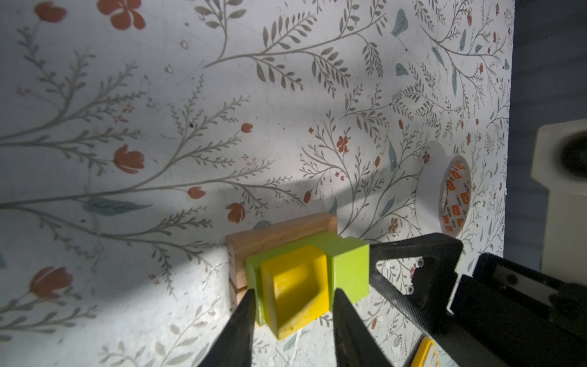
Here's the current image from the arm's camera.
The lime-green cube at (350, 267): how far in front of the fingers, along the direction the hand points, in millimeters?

approx. 21 millimeters

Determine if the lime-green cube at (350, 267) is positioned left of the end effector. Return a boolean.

false

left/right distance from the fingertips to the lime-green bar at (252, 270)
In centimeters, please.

1.9 centimeters to the left

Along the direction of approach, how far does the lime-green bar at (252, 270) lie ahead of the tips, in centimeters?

approx. 1.2 centimeters

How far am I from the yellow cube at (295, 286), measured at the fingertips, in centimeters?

approx. 0.8 centimeters

